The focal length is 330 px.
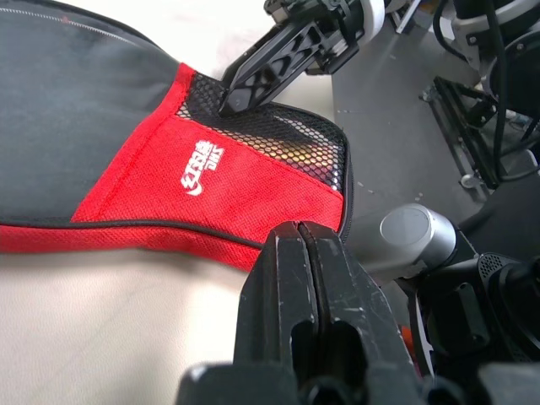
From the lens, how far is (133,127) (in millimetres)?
194

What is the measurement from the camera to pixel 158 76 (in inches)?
9.00

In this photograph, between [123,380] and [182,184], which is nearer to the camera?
[123,380]

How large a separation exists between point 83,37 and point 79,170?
120mm

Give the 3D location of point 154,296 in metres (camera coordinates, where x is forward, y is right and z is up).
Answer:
(0.156, -0.054, -0.044)

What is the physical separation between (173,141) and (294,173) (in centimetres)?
7.3

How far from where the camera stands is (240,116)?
0.715 feet

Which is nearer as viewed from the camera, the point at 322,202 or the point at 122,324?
the point at 122,324

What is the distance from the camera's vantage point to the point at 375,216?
39.9 centimetres

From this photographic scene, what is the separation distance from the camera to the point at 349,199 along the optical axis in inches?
7.93

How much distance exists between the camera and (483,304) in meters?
0.283

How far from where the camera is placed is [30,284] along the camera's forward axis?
143 millimetres

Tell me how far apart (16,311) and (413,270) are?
345 mm

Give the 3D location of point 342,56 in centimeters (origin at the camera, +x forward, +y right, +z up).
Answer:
(21.3, 4.6, 9.5)

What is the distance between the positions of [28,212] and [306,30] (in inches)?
6.87

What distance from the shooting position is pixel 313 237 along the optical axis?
7.9 centimetres

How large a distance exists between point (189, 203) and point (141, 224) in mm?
26

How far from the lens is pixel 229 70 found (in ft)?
0.683

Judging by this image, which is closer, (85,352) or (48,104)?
(85,352)

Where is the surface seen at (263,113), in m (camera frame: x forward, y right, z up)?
(0.226, -0.005, 0.062)

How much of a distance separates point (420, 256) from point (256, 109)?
23.6cm
